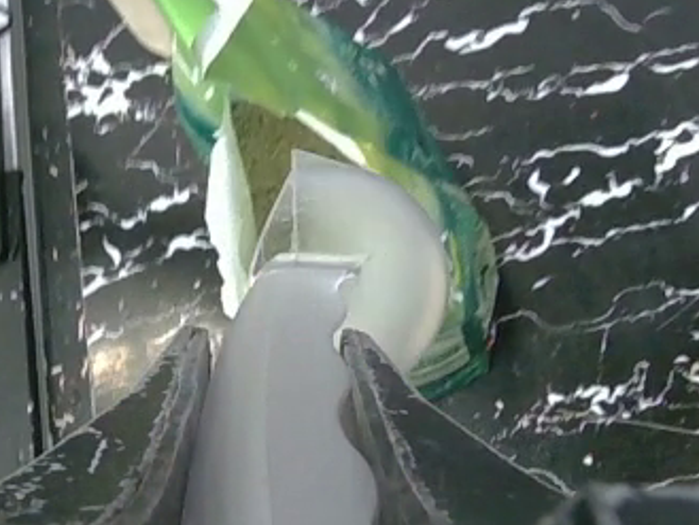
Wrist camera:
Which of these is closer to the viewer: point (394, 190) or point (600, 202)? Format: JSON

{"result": "point (394, 190)"}

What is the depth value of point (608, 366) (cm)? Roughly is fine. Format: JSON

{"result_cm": 48}

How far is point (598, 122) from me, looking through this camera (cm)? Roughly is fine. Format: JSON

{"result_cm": 52}

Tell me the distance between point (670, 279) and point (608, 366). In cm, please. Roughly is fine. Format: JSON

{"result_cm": 6}

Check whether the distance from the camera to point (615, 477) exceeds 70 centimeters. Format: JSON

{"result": false}

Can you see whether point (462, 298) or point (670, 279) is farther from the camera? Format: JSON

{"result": "point (670, 279)"}

